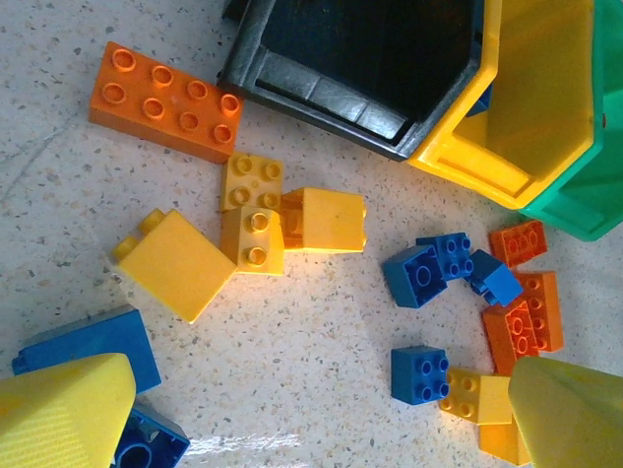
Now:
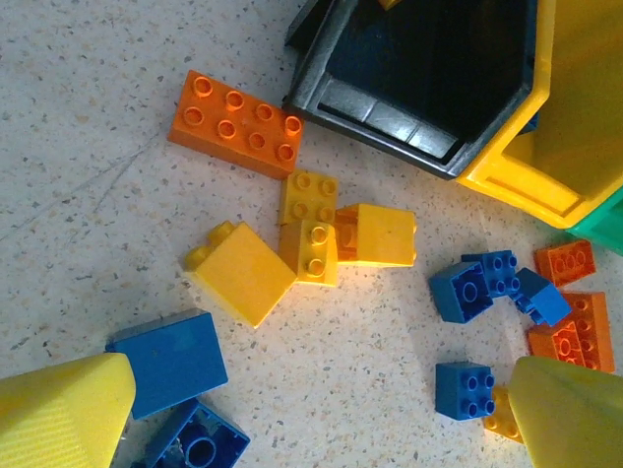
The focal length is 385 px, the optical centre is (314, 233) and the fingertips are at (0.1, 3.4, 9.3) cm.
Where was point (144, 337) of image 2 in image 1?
[62, 340]
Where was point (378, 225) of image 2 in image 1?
[324, 209]
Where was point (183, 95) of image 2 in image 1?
[102, 69]
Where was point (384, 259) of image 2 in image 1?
[332, 245]
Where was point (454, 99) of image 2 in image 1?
[404, 77]
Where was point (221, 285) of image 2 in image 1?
[152, 279]
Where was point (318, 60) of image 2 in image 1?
[252, 31]
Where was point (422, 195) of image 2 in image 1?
[375, 178]
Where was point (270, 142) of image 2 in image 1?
[204, 122]
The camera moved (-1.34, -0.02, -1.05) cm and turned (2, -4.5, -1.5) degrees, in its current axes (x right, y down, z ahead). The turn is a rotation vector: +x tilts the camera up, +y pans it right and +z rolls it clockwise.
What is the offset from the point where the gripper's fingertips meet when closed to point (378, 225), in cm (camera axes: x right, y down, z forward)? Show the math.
Same point in image 1: (324, 209)
Lens distortion: small
Corrected for the turn = (324, 209) rotated by (-2, 4.5, 1.5) degrees = (355, 223)
Disparity in x = 355 - 378 = -23 px
Pixels from centre = 355 - 314 = 41 px
Depth = (focal length · move right - pixels from centre · move ahead) / disparity = (385 · (-1.34) - 41 · (-1.05)) / (-23) = (-515.9 - (-43.05)) / (-23) = -472.85 / (-23) = 20.6 cm
Right of the camera = (x - centre x) · depth / focal length = (378 - 314) · 20.6 / 385 = 3.4 cm
Down from the camera = (y - centre y) · depth / focal length = (225 - 233) · 20.6 / 385 = -0.4 cm
From the fingertips = (right, down, depth) - fingertips = (3.4, -0.4, 20.6) - (0.1, 3.4, 9.3) = (3.3, -3.8, 11.3) cm
Between the fingers? no
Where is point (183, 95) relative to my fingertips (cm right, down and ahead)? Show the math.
Same point in image 1: (102, 69)
Lens distortion: small
Corrected for the turn = (102, 69) rotated by (-2, 4.5, 1.5) degrees = (146, 86)
Disparity in x = 146 - 183 = -37 px
Pixels from centre = 146 - 314 = -168 px
Depth = (focal length · move right - pixels from centre · move ahead) / disparity = (385 · (-1.34) - (-168) · (-1.05)) / (-37) = (-515.9 - 176.4) / (-37) = -692.3 / (-37) = 18.7 cm
Right of the camera = (x - centre x) · depth / focal length = (183 - 314) · 18.7 / 385 = -6.4 cm
Down from the camera = (y - centre y) · depth / focal length = (95 - 233) · 18.7 / 385 = -6.7 cm
From the fingertips = (right, down, depth) - fingertips = (-6.4, -6.7, 18.7) - (0.1, 3.4, 9.3) = (-6.5, -10.1, 9.4) cm
Between the fingers? no
